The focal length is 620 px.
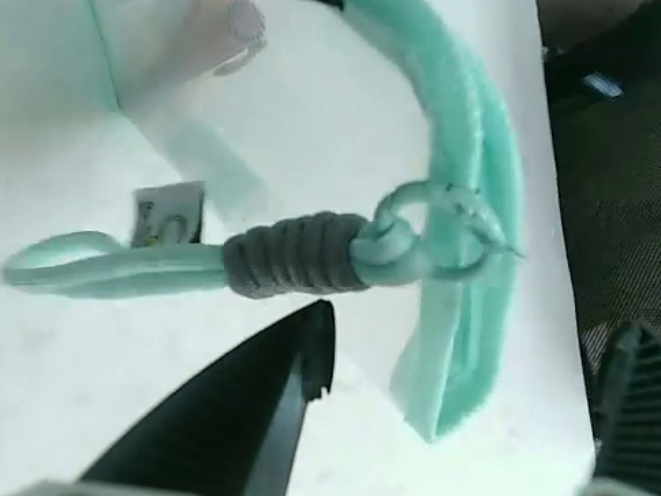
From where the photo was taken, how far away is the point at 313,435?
1.136 ft

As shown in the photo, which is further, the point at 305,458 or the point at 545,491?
the point at 545,491

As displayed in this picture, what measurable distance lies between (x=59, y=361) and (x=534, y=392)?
1.209ft

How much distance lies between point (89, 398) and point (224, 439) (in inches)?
7.99

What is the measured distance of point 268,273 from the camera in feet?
0.40

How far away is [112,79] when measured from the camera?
11.24 inches

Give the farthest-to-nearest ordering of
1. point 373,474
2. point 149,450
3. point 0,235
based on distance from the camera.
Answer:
point 373,474, point 0,235, point 149,450

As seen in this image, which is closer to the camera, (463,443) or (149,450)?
(149,450)

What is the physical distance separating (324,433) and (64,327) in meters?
0.15

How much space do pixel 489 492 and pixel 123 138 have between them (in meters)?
0.34

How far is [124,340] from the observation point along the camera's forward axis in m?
0.28

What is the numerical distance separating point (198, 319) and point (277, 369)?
0.21 metres

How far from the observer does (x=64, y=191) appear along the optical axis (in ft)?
0.89

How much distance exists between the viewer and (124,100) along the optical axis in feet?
0.94

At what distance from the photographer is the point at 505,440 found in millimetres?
466

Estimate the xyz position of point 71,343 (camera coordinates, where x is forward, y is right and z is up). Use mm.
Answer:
(267, -108, -40)

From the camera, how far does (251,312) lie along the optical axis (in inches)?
12.97

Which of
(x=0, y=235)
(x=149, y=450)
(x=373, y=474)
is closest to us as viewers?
(x=149, y=450)

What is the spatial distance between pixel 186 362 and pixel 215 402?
0.21m

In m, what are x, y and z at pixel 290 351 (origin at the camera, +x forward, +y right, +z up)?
(0.114, -0.007, -0.019)

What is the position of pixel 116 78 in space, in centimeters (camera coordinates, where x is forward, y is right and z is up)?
(28.2, -9.7, 7.7)

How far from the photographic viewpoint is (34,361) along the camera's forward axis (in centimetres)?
25.7

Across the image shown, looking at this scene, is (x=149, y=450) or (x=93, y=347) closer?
(x=149, y=450)
